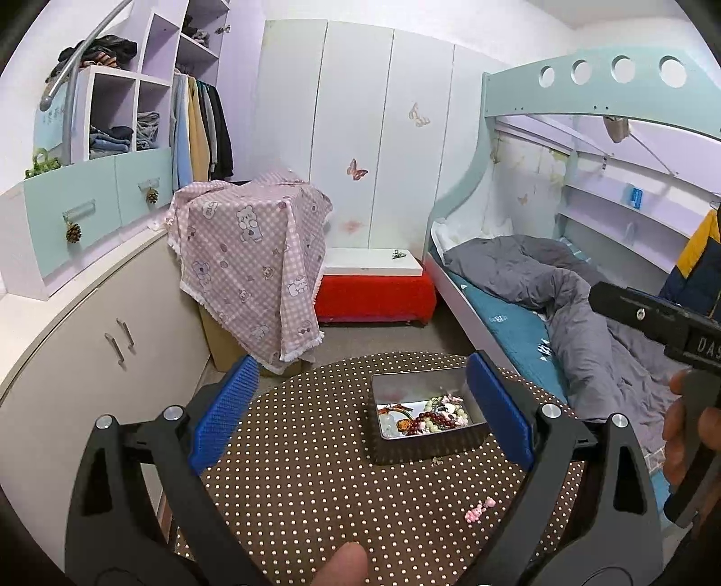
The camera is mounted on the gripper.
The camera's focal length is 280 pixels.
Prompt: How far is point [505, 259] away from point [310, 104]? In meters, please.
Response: About 1.41 m.

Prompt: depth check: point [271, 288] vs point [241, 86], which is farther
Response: point [241, 86]

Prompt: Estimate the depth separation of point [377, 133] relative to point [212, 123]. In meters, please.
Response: I'd say 0.42 m.

